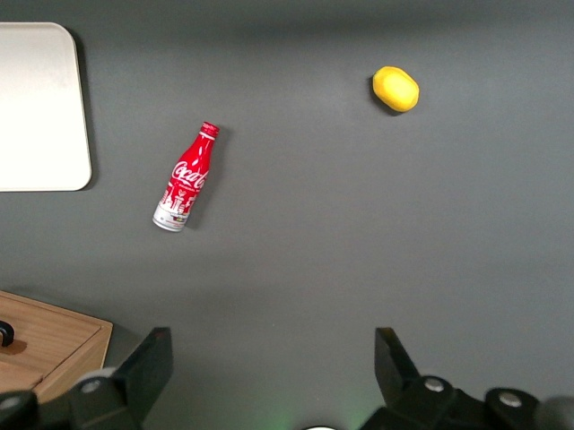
Please report the distance between the lens and the point at (221, 286).
Somewhere near 63.3cm.
Locate a cabinet and estimate the distance from the camera (centimetres).
(49, 344), 55.1cm
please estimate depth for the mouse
I can't answer that: there isn't a mouse in the photo.
